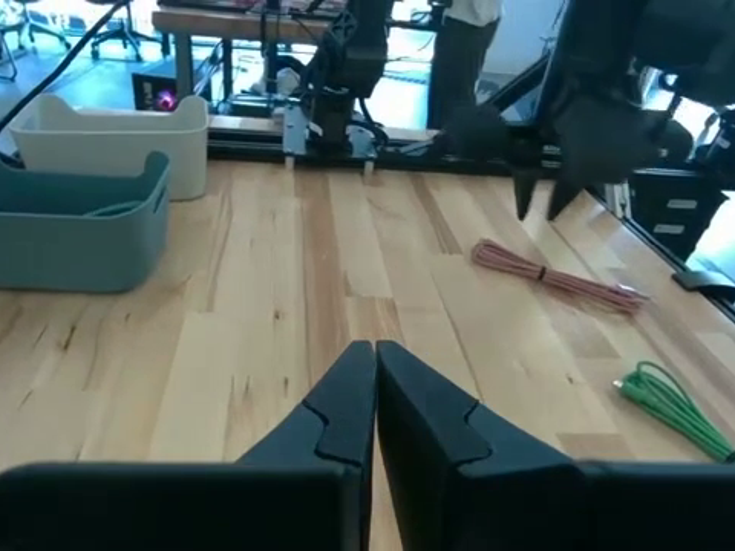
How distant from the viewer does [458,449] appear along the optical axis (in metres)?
0.062

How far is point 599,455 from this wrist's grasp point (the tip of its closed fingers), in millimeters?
290

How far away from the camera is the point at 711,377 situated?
42.0 centimetres

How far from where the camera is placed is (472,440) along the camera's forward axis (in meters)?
0.064

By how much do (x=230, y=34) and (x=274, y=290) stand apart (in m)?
1.550

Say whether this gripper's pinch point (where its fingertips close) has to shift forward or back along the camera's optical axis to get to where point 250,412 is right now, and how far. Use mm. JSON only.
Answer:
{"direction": "forward", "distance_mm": 215}

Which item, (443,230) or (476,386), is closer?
(476,386)

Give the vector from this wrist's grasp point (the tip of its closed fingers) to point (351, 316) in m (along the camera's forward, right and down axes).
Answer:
(0.315, -0.016, 0.015)

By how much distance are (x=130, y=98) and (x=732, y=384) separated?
3426 millimetres

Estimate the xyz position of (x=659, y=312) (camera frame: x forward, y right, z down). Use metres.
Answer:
(0.488, 0.275, 0.036)

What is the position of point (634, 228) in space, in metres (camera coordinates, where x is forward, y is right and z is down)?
(0.641, 0.331, -0.058)

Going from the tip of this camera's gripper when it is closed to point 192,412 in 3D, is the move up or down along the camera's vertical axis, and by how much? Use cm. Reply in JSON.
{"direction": "down", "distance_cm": 7.0}

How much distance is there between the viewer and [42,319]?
36.9 centimetres

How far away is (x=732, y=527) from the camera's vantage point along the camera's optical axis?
3.8cm

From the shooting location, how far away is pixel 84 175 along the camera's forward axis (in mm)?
462

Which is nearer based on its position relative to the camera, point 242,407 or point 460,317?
point 242,407

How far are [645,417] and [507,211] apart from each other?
0.321m

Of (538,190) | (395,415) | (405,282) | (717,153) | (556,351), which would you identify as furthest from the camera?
(717,153)

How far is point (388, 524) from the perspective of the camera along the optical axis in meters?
0.276

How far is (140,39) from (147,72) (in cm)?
173.2

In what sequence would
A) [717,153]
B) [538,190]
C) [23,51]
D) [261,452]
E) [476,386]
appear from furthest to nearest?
1. [23,51]
2. [717,153]
3. [538,190]
4. [476,386]
5. [261,452]

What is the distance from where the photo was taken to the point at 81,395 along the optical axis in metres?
0.316

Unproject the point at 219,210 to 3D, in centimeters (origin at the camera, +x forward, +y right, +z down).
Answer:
(54.8, -16.7, -7.3)

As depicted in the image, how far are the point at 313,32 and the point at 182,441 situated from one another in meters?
1.711

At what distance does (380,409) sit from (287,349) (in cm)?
29.6

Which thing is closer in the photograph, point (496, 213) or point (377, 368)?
point (377, 368)

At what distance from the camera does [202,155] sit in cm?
52.0
